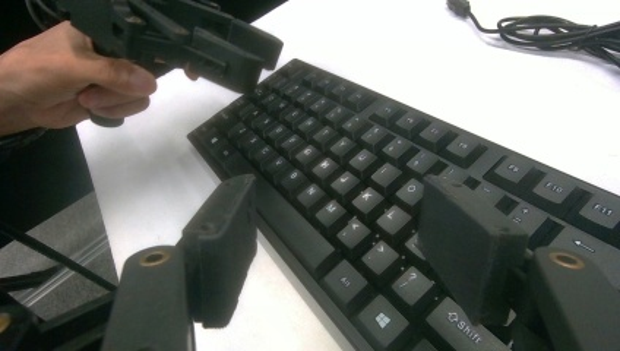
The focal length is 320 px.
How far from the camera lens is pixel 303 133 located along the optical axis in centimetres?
22.8

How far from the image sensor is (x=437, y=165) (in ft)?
0.573

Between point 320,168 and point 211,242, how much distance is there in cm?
13.5

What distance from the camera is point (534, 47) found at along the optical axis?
0.799 ft

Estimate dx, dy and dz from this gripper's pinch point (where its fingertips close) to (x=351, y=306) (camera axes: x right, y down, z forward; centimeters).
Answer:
(1.0, 5.2, 2.9)

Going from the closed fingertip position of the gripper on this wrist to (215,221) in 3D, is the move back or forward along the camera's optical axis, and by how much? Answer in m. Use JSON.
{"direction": "back", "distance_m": 0.039}

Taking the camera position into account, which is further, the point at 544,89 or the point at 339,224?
the point at 544,89

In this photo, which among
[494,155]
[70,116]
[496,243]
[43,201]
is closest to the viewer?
[496,243]

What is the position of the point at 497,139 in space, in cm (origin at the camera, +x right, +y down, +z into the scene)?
(12.0, -2.3, 20.1)

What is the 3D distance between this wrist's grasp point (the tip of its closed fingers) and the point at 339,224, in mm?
63

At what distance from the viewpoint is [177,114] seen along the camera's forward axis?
0.341 metres

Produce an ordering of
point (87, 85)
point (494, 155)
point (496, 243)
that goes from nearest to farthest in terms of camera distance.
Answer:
point (496, 243), point (494, 155), point (87, 85)

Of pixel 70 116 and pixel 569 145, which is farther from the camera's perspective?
pixel 70 116

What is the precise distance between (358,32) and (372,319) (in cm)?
30.5

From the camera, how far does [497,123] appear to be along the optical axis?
0.687 feet

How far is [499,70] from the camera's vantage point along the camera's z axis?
9.54 inches

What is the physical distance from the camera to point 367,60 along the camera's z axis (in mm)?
305

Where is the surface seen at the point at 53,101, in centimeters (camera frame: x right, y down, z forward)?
(-17.9, -5.2, 22.1)

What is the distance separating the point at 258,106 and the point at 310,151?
89 millimetres

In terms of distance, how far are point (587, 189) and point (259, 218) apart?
6.53 inches

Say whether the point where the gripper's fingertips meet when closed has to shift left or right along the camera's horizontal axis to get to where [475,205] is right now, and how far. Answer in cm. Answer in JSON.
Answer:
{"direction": "right", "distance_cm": 3.2}

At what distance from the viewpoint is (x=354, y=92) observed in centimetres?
24.3

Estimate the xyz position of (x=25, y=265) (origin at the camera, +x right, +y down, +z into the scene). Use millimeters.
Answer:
(-1100, 349, 1223)

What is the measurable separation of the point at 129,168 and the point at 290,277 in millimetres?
210

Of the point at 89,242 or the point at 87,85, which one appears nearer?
the point at 87,85

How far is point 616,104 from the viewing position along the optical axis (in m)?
0.192

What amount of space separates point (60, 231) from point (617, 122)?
1655 mm
